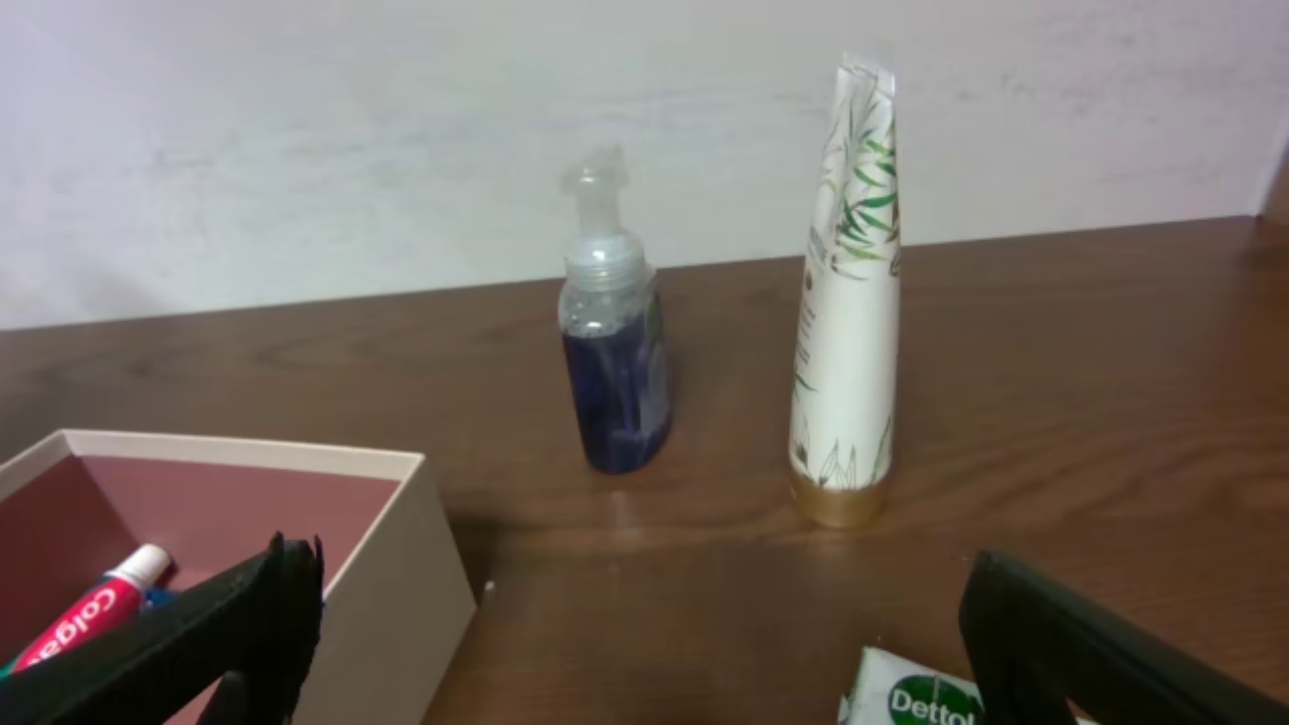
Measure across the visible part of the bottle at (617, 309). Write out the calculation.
True span ≈ 5.3 cm
Edges: (561, 320), (658, 302)
Span in pixels = √((658 − 561)² + (320 − 302)²) = 99 px
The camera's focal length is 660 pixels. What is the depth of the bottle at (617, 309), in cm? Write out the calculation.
Distance = focal length × true span / span in pixels = 660 × 5.3 / 99 = 35.3 cm
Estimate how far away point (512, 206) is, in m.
0.566
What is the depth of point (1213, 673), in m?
0.061
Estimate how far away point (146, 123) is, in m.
0.528
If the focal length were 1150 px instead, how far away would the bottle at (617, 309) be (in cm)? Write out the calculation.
Distance = focal length × true span / span in pixels = 1150 × 5.3 / 99 = 61.6 cm
